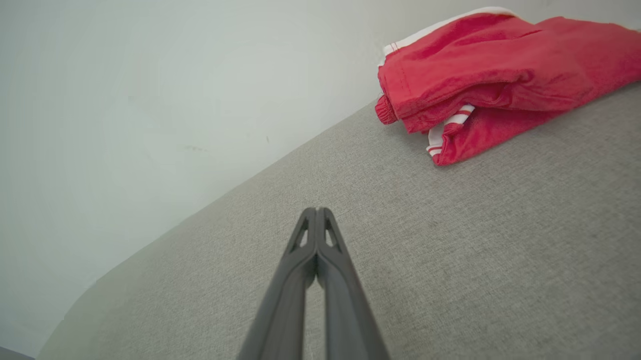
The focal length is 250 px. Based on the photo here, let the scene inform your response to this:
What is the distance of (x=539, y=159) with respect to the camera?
6.57 inches

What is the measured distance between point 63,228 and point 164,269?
62.3 cm

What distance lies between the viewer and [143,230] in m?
0.714

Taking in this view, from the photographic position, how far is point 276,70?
53.0cm

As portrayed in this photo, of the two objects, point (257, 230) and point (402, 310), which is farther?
point (257, 230)

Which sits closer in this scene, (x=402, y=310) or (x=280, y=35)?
(x=402, y=310)

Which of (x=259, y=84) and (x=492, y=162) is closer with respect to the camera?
(x=492, y=162)

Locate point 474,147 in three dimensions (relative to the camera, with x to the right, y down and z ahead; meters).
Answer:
(0.126, -0.042, 0.191)

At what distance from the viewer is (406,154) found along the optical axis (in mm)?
241

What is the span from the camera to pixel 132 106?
0.534m

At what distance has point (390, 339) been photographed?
0.469ft

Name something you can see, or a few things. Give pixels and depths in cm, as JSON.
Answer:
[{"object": "red garment", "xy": [501, 65], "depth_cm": 16.3}, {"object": "white wall", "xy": [150, 100], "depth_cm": 53.3}]

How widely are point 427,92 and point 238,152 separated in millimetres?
523

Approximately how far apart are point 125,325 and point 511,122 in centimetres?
45.8

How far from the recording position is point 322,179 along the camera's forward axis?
286mm

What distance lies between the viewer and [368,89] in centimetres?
57.2

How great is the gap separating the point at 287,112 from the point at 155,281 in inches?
17.05

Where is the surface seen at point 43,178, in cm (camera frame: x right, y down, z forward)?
(-70.3, -5.3, 59.5)
